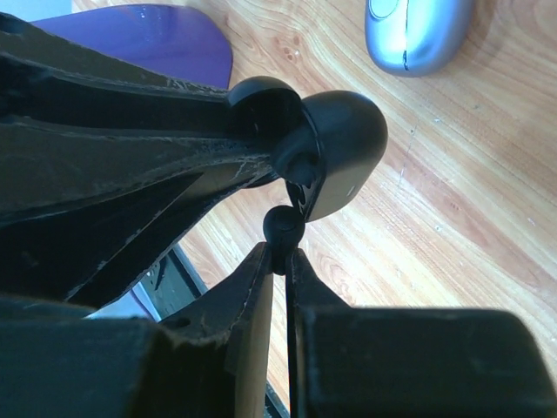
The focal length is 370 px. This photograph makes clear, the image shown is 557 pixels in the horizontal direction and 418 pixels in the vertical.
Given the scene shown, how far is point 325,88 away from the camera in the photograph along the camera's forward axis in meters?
0.230

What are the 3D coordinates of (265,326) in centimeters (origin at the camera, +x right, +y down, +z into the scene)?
(-0.4, 3.6, 11.4)

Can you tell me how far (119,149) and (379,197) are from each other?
6.56 inches

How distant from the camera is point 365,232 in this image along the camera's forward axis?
23.4cm

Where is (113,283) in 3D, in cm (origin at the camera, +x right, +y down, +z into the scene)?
(-5.0, 2.3, 11.6)

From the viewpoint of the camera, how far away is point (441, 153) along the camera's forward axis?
0.185m

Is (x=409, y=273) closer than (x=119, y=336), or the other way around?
(x=119, y=336)

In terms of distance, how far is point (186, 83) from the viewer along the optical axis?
0.111 metres

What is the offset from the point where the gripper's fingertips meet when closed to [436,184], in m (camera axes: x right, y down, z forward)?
(0.082, -0.030, 0.042)

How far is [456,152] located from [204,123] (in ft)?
0.426

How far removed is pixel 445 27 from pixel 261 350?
143mm

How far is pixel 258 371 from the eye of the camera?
0.308 ft

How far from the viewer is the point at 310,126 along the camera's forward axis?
0.098 meters

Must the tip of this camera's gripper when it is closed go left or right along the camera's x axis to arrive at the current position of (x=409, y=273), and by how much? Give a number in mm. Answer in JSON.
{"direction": "right", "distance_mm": 76}

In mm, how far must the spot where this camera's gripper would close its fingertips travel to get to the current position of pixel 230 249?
217

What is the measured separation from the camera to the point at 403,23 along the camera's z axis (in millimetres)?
156

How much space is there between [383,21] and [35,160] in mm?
151

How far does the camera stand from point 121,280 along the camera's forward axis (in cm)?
11.8

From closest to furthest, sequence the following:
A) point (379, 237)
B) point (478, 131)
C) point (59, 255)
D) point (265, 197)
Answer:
point (59, 255) → point (478, 131) → point (379, 237) → point (265, 197)

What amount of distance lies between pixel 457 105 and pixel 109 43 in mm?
220

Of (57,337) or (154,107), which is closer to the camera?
(57,337)

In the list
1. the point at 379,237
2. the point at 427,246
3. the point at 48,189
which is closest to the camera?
the point at 48,189

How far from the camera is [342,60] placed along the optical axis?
21.6 cm

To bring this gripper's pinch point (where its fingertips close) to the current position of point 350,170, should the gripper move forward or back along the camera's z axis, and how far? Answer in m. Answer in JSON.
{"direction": "back", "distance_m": 0.045}

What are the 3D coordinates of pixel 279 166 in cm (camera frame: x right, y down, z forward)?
(0.1, -1.2, 10.9)

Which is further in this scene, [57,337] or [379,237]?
[379,237]

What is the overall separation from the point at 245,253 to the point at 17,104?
0.270 meters
